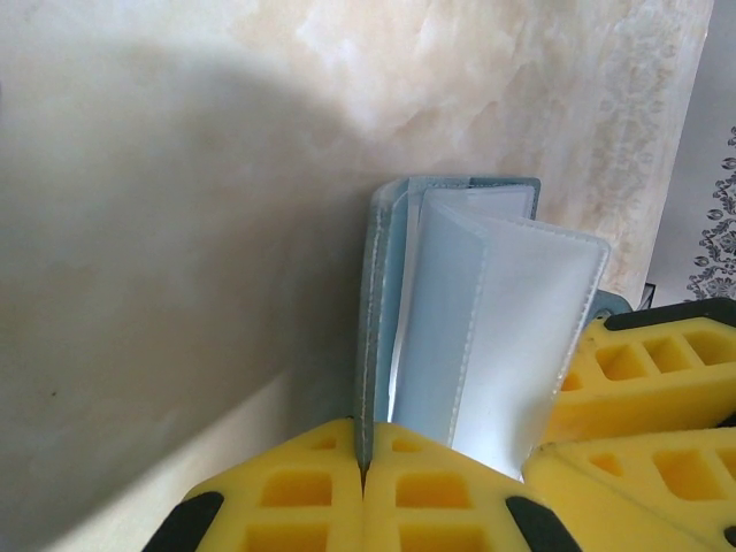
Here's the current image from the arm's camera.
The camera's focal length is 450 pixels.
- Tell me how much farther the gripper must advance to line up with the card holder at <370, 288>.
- Around 0.3 inches forward.
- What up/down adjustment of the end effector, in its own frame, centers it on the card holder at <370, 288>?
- Move 1.3 inches up.
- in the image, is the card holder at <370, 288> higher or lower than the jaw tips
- The card holder at <370, 288> is higher in the image.
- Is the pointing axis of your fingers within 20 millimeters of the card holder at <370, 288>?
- No.
